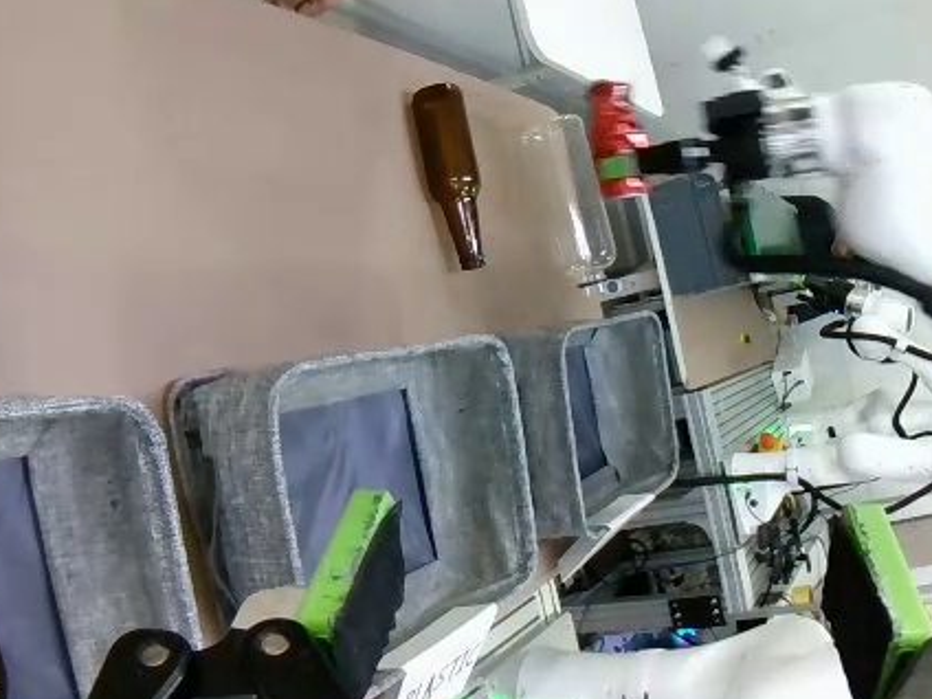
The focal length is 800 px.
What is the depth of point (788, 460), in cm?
233.8
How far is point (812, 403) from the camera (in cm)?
275.2
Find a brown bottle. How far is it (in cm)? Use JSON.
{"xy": [440, 115], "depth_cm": 79.8}
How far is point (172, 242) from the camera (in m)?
0.518
